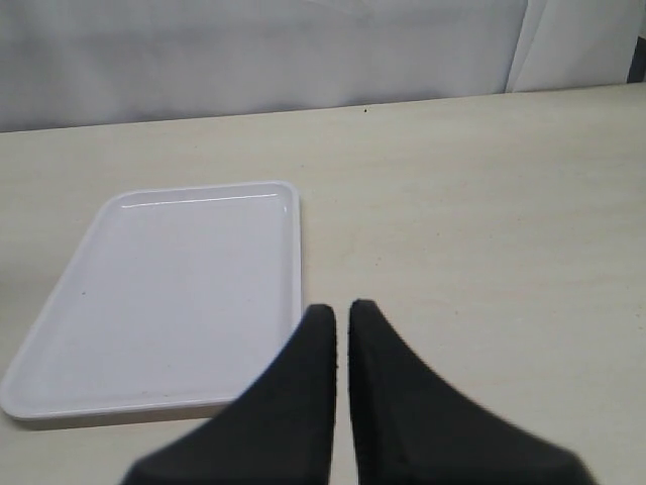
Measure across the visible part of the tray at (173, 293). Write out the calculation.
Physical size: about 20.3 cm
Edge pixels: (40, 313), (301, 294)
Size in pixels = sqrt((301 - 40)^2 + (313 - 294)^2) = 262 px
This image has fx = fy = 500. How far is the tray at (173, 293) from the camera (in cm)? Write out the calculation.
Depth = focal length * physical size / size in pixels = 500 * 20.3 / 262 = 38.7 cm
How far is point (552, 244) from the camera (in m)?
0.442
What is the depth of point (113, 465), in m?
0.294
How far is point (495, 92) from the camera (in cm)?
73.9
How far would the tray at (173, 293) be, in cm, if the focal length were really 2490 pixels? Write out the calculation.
Depth = focal length * physical size / size in pixels = 2490 * 20.3 / 262 = 192.9 cm
